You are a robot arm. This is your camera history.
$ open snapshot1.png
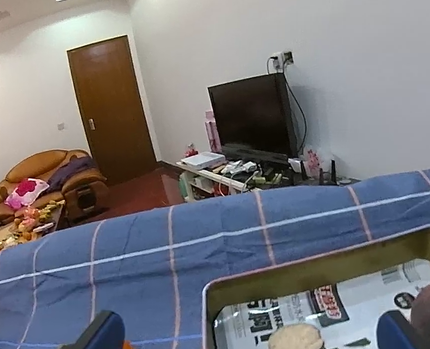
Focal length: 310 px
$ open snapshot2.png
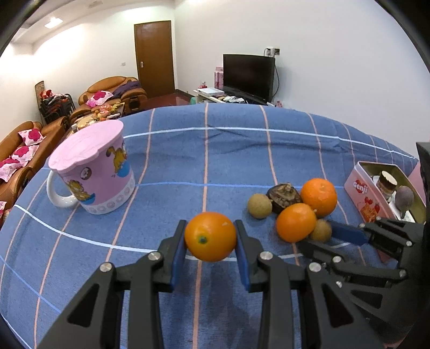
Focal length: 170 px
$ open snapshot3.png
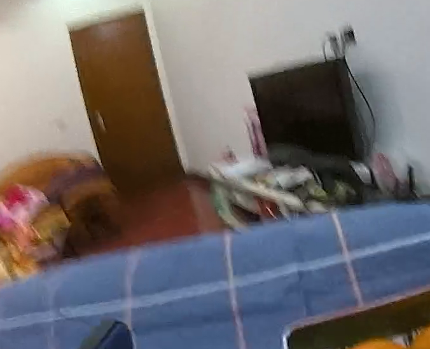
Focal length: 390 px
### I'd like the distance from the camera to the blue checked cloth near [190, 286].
31 centimeters

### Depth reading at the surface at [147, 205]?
413 centimeters

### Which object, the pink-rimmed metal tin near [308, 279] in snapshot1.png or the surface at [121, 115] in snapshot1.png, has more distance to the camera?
The surface at [121, 115] in snapshot1.png

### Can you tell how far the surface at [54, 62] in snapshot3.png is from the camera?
396 centimeters

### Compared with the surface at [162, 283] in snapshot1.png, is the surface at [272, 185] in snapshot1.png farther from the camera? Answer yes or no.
Yes

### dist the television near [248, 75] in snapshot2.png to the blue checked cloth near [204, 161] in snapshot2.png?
160 centimeters

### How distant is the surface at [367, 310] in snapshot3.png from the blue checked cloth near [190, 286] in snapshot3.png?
14 centimeters

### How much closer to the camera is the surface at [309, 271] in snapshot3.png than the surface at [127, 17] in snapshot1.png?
370 centimeters

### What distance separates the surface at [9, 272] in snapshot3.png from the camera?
173 centimeters

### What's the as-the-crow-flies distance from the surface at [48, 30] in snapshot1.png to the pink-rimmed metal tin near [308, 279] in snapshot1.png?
466 centimeters

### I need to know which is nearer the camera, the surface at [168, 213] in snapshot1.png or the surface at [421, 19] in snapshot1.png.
The surface at [168, 213] in snapshot1.png

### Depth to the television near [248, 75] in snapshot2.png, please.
136 centimeters

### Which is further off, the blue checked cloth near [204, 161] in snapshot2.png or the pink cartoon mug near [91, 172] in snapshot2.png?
The blue checked cloth

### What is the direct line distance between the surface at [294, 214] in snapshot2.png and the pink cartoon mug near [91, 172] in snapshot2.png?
19 centimeters

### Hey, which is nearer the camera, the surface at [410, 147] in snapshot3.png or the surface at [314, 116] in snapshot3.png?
The surface at [410, 147] in snapshot3.png

